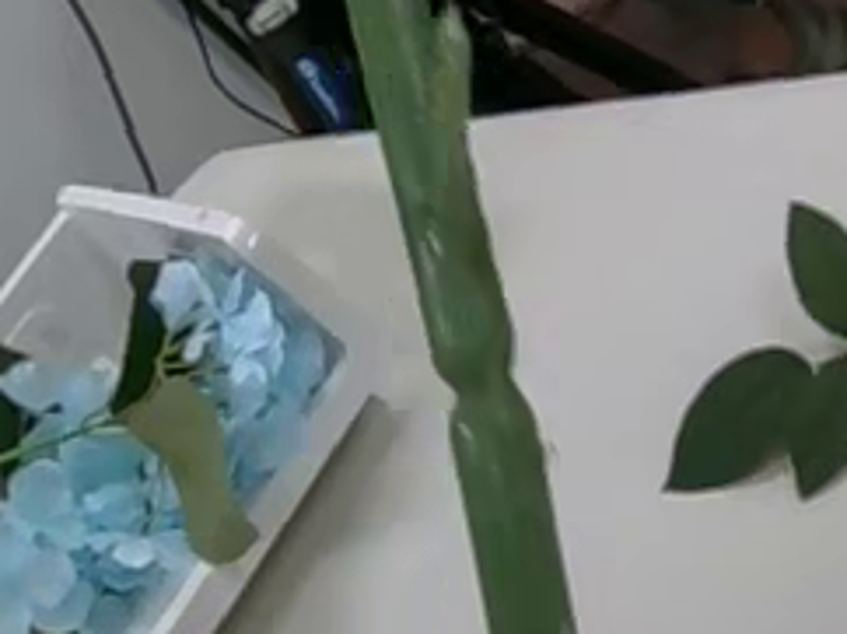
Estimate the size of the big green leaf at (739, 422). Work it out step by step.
Actual span ≈ 5.6 cm
Endpoints: (717, 487), (766, 348)
Span in pixels = sqrt((766 - 717)^2 + (487 - 348)^2) = 147 px
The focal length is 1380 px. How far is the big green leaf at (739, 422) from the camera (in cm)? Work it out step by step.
Distance from the camera = focal length * actual span / span in pixels = 1380 * 5.6 / 147 = 52.6 cm
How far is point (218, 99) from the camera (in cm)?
270.1
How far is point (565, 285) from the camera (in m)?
0.67
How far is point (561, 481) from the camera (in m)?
0.59
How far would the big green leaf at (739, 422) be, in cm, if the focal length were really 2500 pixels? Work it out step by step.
Distance from the camera = focal length * actual span / span in pixels = 2500 * 5.6 / 147 = 95.2 cm
